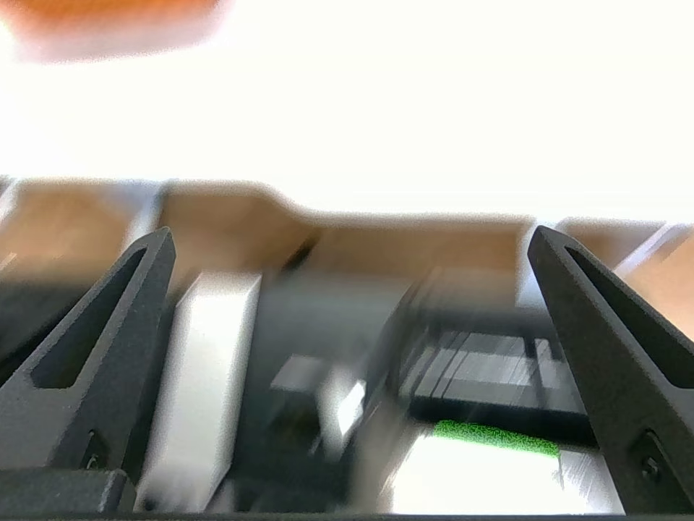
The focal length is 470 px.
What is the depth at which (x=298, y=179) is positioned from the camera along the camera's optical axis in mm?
338

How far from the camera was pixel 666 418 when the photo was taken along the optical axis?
8.0 cm

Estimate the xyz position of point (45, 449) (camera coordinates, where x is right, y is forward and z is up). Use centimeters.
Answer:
(-4.4, 6.4, -2.8)

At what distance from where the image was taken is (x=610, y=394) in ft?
0.315

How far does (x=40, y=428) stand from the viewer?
67 millimetres

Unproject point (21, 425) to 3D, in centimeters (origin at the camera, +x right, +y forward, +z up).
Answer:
(-5.0, 6.7, -2.5)

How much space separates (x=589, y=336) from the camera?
103 mm

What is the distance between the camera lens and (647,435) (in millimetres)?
85

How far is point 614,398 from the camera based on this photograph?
0.312 ft

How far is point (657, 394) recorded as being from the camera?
82 mm

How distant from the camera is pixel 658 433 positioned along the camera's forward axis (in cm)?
8.2

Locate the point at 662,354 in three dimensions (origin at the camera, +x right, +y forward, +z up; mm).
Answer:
(60, 94, -18)
